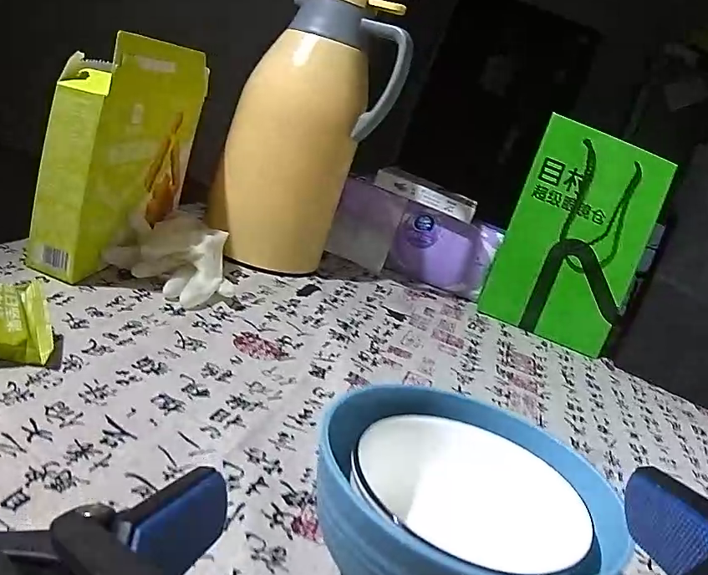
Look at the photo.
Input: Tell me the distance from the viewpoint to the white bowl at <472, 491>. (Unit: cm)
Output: Roughly 31.4 cm.
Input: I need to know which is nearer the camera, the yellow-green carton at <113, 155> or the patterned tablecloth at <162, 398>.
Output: It's the patterned tablecloth.
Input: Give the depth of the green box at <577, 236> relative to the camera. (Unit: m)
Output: Roughly 0.754 m from the viewpoint.
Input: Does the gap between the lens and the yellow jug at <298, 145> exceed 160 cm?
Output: Nope.
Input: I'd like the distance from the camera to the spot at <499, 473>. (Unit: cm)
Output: About 31.3 cm.
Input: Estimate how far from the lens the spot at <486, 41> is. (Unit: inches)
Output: That's 175.6 in.
